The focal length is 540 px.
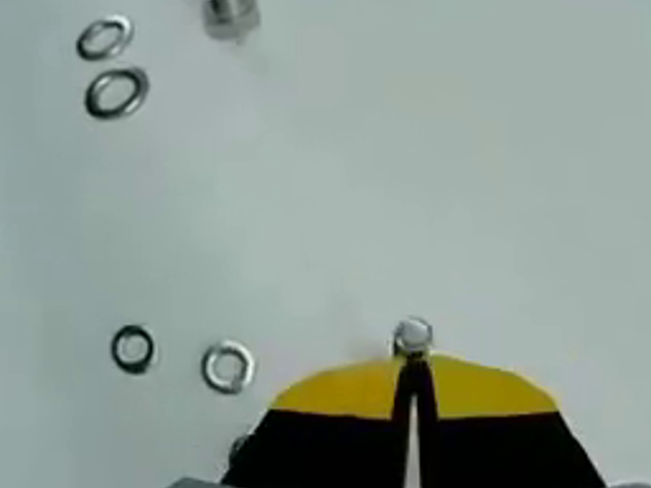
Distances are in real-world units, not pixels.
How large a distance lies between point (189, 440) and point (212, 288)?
0.059 m

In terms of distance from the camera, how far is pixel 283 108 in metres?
0.244

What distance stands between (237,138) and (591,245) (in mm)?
159

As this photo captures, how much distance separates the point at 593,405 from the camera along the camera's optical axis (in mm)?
172

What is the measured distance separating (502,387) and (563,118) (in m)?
0.181

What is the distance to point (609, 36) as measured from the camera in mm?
258

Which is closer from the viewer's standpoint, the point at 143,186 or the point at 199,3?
the point at 143,186

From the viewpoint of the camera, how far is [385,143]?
0.758 ft

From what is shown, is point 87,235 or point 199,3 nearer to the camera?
point 87,235

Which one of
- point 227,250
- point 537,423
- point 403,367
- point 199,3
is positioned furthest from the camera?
point 199,3

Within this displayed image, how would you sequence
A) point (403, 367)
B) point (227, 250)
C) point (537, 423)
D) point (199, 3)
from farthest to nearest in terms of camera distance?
point (199, 3), point (227, 250), point (403, 367), point (537, 423)

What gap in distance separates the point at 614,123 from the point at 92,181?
0.814ft

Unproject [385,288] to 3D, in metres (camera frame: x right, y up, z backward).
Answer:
(0.022, -0.017, -0.201)

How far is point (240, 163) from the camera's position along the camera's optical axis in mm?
231

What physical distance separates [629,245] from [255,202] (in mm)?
157

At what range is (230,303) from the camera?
0.201 metres

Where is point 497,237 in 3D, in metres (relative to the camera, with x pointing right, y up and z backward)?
(0.068, 0.001, -0.207)

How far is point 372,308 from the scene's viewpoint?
19.7 centimetres

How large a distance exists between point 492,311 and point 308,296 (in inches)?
2.66

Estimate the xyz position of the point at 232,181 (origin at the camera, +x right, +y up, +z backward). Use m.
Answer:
(-0.040, 0.026, -0.227)

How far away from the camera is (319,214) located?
0.217 meters

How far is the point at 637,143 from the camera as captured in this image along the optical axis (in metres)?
0.223

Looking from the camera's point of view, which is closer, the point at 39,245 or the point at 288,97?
the point at 39,245
